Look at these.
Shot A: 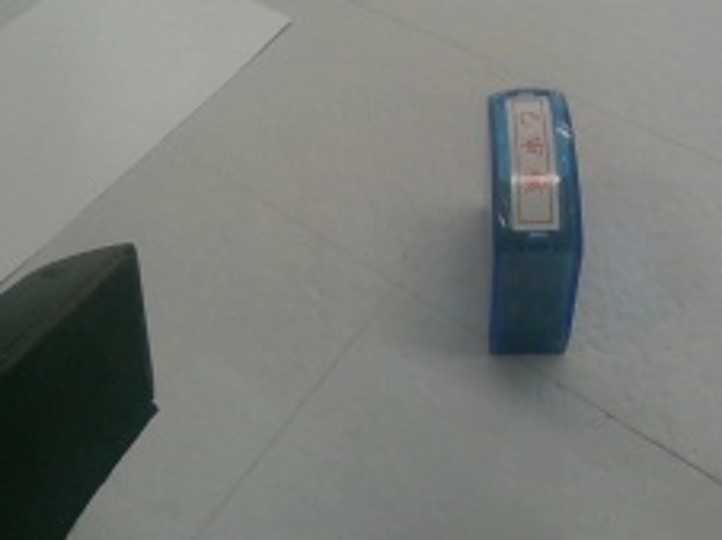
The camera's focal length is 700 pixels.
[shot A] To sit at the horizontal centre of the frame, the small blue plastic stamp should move left.
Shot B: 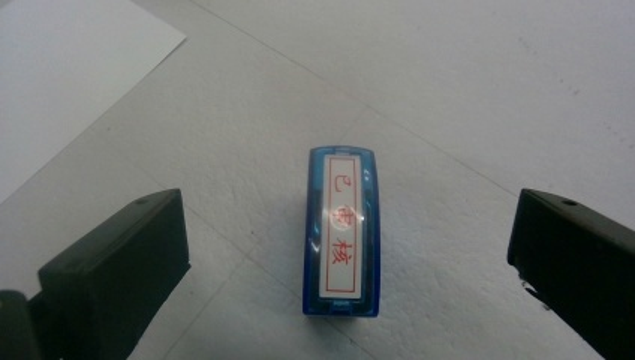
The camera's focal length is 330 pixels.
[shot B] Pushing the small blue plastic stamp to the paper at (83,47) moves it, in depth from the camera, farther
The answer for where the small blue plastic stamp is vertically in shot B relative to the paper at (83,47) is down.
